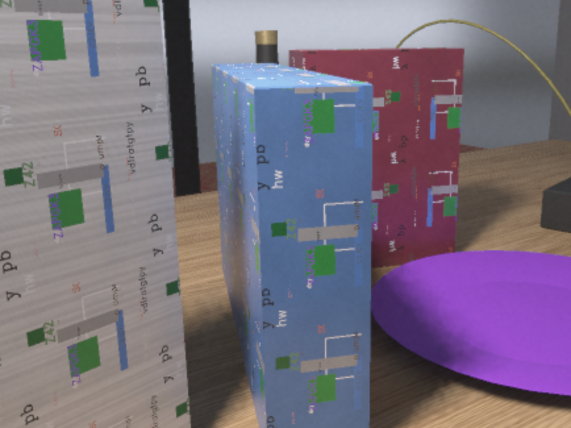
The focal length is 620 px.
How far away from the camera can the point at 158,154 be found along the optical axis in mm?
295

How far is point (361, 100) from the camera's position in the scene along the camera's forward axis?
0.940 ft

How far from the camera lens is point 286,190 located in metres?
0.292

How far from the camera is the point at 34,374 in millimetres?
271

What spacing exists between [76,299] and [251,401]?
15.5 cm

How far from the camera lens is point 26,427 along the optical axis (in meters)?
0.273

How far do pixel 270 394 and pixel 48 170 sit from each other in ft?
0.506

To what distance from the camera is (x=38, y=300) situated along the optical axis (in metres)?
0.266

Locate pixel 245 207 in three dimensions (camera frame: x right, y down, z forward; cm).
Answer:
(-2.3, -0.4, 35.1)

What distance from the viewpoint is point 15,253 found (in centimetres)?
25.5

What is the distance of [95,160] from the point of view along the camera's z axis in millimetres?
273

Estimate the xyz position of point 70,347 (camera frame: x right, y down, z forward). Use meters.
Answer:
(-0.095, 0.059, 0.281)

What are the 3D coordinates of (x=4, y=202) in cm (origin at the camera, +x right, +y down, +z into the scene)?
(-11.0, -0.5, 24.9)

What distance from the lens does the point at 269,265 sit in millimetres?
300
